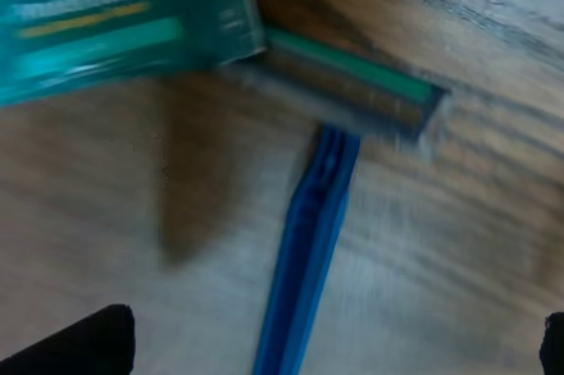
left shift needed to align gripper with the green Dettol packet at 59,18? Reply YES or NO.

YES

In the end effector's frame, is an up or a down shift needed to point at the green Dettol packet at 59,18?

In the gripper's own frame, the vertical direction toward the green Dettol packet at 59,18 is up.

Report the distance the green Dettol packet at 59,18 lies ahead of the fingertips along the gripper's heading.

The gripper's remaining advance to be level with the green Dettol packet at 59,18 is 0.006 m.

